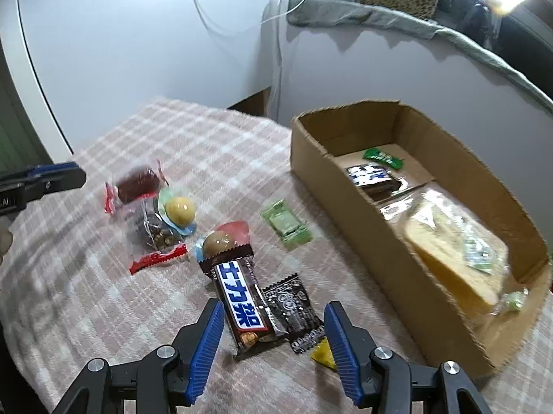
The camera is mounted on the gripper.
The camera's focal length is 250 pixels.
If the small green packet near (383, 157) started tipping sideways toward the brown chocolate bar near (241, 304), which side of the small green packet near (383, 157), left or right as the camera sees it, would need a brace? left
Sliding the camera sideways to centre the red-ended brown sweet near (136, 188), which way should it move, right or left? left
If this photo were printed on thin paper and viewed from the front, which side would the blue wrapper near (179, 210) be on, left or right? left
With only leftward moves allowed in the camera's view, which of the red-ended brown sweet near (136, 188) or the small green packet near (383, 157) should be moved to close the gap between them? the small green packet
